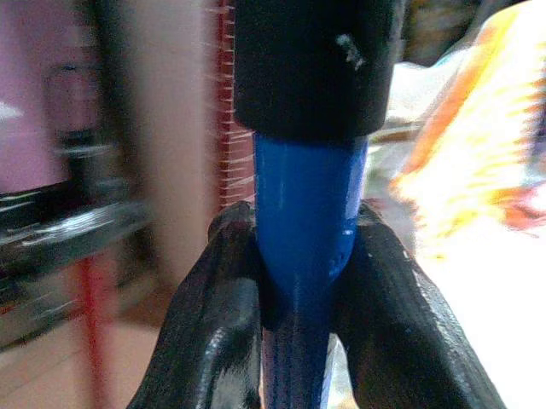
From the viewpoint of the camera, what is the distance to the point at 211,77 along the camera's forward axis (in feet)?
2.053

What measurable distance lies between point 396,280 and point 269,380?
48mm

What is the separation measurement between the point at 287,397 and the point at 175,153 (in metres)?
0.807

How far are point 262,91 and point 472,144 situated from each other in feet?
3.780

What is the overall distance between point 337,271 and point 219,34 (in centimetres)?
57.9

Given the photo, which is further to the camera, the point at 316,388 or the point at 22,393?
the point at 22,393

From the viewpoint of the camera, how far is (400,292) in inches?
2.37

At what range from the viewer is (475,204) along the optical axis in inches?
44.95

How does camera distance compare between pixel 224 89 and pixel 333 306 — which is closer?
pixel 333 306

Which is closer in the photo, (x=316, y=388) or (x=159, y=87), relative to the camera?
(x=316, y=388)

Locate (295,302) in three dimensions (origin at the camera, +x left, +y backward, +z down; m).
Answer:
(-0.005, -0.070, 0.021)

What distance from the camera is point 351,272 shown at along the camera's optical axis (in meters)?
0.070

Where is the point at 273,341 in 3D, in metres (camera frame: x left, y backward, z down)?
(0.000, -0.080, 0.033)

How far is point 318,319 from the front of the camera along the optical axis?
2.90 inches

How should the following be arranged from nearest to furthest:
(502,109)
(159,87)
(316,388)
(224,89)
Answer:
1. (316,388)
2. (224,89)
3. (159,87)
4. (502,109)

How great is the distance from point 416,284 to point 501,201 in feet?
4.385

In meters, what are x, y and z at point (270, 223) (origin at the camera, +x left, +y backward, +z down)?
(0.001, -0.064, 0.004)

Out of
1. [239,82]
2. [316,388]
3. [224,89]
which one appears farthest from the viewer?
[224,89]

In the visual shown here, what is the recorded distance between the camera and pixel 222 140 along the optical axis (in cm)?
66.0

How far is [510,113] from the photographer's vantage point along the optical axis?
1011 mm

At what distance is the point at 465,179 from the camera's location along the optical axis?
42.63 inches

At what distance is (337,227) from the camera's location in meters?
0.062
